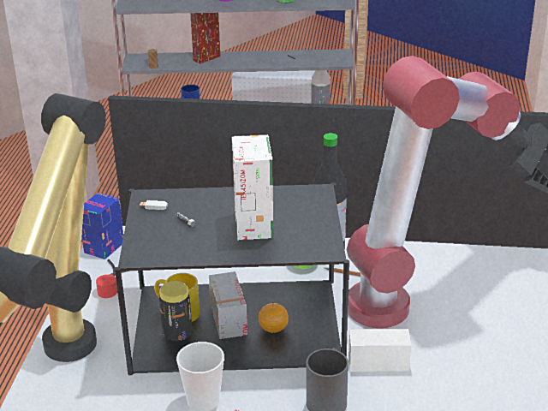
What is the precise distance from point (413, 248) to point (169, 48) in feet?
9.823

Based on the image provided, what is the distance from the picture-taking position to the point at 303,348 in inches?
75.62

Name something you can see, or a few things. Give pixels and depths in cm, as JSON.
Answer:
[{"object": "box", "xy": [102, 225], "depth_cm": 216.3}]

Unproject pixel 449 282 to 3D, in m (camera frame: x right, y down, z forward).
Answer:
(0.388, 0.170, 2.115)

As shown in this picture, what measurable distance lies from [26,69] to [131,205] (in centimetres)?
185.6

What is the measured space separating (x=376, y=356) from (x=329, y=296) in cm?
24.9

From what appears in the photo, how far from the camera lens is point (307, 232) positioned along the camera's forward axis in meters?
1.833

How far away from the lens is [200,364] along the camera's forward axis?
1.805 metres

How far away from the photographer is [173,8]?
3.254 metres

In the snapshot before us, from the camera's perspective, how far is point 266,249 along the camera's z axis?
1.786 metres

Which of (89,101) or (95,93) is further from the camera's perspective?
(95,93)

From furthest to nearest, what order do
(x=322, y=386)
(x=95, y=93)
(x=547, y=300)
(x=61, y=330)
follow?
1. (x=95, y=93)
2. (x=547, y=300)
3. (x=61, y=330)
4. (x=322, y=386)

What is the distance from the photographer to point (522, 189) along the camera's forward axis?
7.990 ft

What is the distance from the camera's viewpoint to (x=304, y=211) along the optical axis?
6.231 feet

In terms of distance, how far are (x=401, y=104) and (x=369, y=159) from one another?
0.676 m

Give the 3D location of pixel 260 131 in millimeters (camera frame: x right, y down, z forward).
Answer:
(-34, -189, 2437)

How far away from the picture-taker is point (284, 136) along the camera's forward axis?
2436 mm

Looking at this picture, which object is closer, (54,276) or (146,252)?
(54,276)
